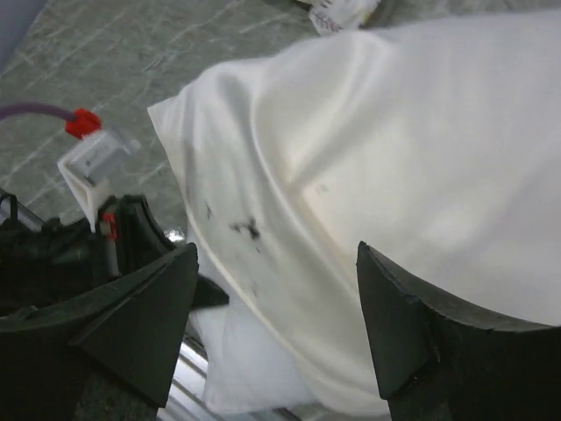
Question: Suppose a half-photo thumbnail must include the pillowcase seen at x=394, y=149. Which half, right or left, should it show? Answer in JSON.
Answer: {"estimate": "right"}

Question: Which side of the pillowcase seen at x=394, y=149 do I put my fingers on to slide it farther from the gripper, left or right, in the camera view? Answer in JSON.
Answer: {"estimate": "left"}

